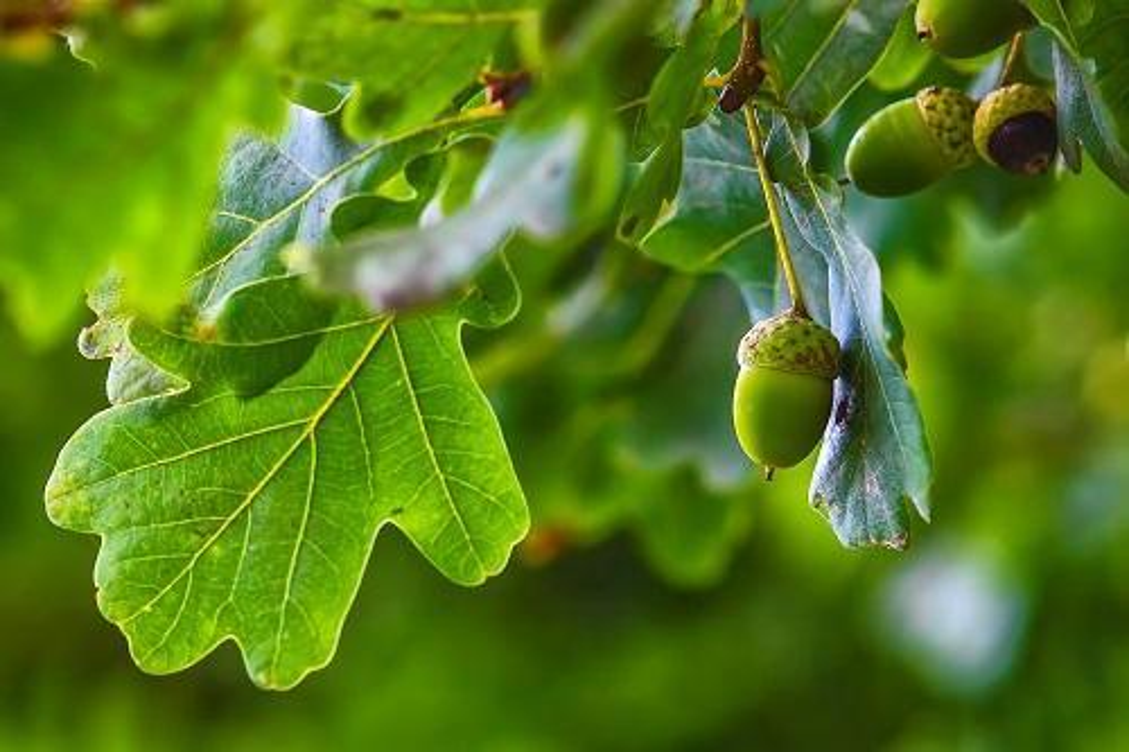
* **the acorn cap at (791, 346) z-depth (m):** 0.560
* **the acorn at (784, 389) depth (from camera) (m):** 0.554
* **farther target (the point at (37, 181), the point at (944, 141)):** point at (944, 141)
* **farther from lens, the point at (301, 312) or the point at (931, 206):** point at (931, 206)
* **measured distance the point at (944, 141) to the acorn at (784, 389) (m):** 0.062
